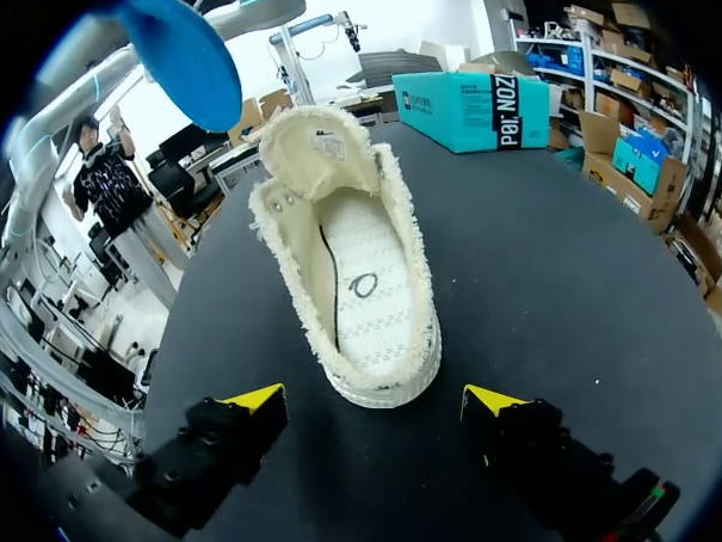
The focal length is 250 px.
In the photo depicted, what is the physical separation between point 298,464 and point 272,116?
1725 mm

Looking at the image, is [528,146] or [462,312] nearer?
[462,312]

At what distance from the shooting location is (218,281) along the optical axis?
27.9cm

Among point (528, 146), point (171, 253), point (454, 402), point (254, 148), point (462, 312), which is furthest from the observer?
point (171, 253)

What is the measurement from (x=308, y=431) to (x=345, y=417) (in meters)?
0.03

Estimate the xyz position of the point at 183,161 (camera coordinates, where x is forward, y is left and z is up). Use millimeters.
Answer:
(2346, 2225, 1420)

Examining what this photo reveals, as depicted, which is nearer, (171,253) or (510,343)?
(510,343)

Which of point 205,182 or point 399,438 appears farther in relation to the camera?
point 205,182

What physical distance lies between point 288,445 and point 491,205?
299 mm

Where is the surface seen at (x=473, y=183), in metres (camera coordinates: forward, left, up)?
(0.295, -0.146, 0.119)

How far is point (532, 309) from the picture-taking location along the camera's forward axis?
15.4 centimetres

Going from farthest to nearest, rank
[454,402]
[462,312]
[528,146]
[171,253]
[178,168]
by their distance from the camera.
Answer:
[178,168]
[171,253]
[528,146]
[462,312]
[454,402]

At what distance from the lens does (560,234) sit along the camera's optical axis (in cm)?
19.9

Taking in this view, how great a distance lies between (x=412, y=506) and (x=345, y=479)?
0.141 ft

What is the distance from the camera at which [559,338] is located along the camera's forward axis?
0.13 meters

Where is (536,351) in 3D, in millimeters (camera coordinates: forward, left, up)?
(133, -118, -52)

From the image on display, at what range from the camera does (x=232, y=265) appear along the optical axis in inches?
11.57

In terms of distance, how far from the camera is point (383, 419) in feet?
0.43

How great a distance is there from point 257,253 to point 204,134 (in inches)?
125.09

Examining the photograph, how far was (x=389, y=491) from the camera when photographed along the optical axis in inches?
3.92

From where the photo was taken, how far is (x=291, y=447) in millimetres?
130

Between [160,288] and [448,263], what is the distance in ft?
6.39

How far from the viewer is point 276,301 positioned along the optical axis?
0.23 meters
